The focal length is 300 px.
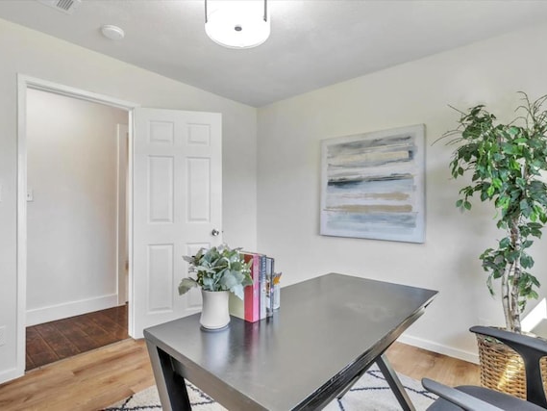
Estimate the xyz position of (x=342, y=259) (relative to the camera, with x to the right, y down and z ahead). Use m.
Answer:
(0.68, 0.53, 2.98)

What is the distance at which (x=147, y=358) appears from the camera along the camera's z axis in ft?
7.63

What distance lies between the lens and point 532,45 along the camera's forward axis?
6.76 feet

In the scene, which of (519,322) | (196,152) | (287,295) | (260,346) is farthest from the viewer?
(196,152)

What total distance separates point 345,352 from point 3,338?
232cm

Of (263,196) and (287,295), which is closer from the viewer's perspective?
(287,295)

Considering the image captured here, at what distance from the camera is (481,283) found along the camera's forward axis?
2.24 metres

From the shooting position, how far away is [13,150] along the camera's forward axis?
6.81 feet

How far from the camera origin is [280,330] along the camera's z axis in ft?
3.66

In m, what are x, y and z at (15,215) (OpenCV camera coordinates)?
(-1.77, 0.07, 2.08)

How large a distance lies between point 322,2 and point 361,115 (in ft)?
4.03

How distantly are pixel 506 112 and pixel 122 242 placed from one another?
3.91 meters

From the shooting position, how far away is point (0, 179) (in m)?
2.02

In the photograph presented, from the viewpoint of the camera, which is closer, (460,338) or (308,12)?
(308,12)

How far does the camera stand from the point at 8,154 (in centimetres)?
205

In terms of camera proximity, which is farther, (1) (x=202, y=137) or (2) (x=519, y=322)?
(1) (x=202, y=137)

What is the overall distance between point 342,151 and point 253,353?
236cm

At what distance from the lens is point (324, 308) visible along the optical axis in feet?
4.41

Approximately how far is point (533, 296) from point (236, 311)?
1773 millimetres

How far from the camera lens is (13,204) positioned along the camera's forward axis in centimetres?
207

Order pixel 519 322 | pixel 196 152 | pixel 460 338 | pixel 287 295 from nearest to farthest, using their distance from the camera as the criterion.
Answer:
1. pixel 287 295
2. pixel 519 322
3. pixel 460 338
4. pixel 196 152

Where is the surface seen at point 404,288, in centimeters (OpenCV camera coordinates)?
(71, 45, 164)

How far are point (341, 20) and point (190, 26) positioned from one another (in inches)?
39.9
